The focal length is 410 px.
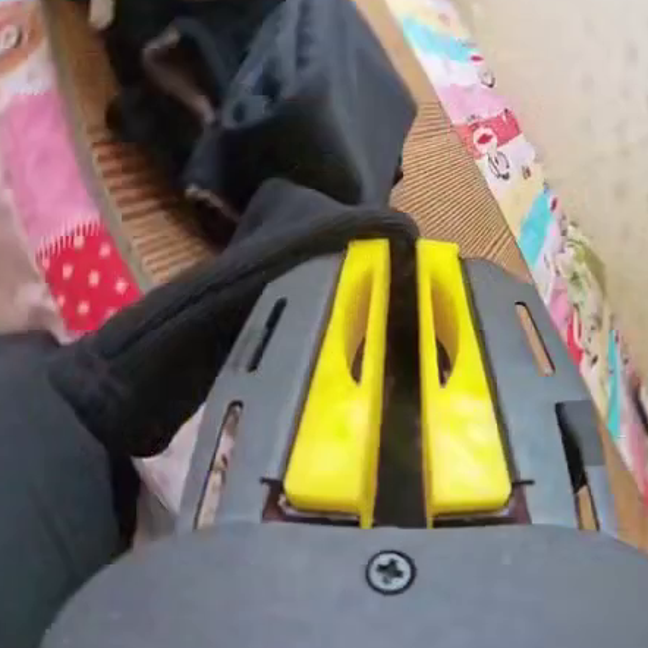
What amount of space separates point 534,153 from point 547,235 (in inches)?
21.03

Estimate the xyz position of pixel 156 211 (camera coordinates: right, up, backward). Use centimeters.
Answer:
(-16.0, 9.8, -36.3)

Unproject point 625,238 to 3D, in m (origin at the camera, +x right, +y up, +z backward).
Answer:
(1.333, 0.344, -1.467)

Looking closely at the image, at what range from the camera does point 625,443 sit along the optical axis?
3.849ft

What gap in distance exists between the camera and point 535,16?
4.248ft

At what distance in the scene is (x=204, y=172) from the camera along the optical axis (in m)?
0.31

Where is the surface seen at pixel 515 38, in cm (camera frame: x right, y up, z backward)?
(82.0, 126.9, -139.7)

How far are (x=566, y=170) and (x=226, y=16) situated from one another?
173.5 centimetres

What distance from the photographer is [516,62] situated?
1.44 meters

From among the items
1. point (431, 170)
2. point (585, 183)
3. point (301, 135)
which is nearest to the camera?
point (301, 135)

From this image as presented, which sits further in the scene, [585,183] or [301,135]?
[585,183]

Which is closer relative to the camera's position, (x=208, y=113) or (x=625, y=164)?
(x=208, y=113)

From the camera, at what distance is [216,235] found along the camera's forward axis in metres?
0.39

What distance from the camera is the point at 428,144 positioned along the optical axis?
0.81 m

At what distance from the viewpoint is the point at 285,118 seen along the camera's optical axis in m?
0.28

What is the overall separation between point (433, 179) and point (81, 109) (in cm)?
64.5

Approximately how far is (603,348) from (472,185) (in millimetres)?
954

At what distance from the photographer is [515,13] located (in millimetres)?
1339

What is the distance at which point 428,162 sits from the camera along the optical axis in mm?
781

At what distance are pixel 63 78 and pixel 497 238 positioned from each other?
0.91m

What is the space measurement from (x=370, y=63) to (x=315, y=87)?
0.665 feet

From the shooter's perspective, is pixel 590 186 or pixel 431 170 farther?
pixel 590 186

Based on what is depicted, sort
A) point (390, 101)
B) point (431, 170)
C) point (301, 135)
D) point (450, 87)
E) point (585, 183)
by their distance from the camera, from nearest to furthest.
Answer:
point (301, 135), point (390, 101), point (431, 170), point (450, 87), point (585, 183)
